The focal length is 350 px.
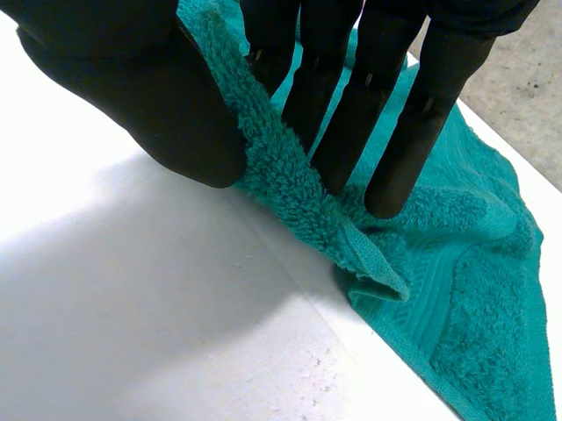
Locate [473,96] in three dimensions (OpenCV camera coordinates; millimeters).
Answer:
(312, -178, 547)

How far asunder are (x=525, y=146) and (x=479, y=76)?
128 mm

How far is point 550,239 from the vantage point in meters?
0.334

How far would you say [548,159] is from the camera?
1.675ft

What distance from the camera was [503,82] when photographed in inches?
20.38

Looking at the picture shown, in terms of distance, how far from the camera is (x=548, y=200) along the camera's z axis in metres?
0.436

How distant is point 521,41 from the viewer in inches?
19.37

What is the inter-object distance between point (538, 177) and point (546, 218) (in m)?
0.154

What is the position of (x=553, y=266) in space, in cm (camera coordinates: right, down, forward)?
(23.6, 5.0, 29.3)

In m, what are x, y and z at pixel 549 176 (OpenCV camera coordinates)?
(0.408, -0.047, 0.516)

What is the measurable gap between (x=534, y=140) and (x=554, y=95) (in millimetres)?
66

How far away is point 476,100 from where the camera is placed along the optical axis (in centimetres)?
54.7

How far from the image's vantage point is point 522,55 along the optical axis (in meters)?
0.496

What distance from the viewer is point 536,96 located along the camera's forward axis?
49.9cm

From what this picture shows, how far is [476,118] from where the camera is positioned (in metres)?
0.534
